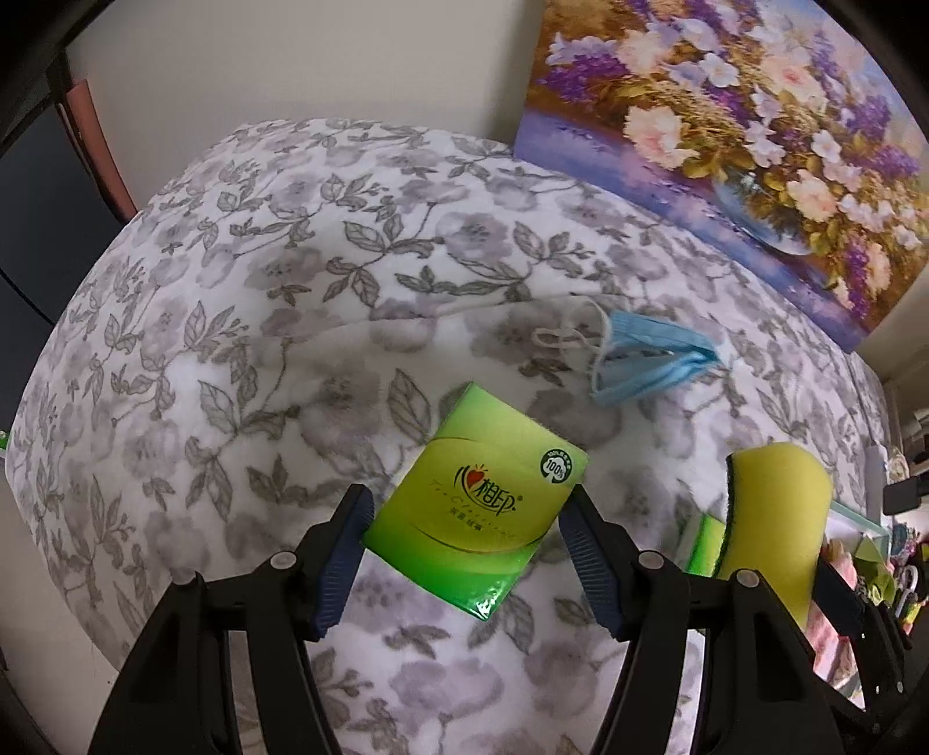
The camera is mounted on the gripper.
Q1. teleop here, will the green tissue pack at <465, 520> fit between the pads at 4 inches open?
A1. Yes.

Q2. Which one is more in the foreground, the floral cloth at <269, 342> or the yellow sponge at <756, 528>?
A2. The yellow sponge.

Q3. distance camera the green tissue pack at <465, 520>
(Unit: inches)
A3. 3.9 inches.

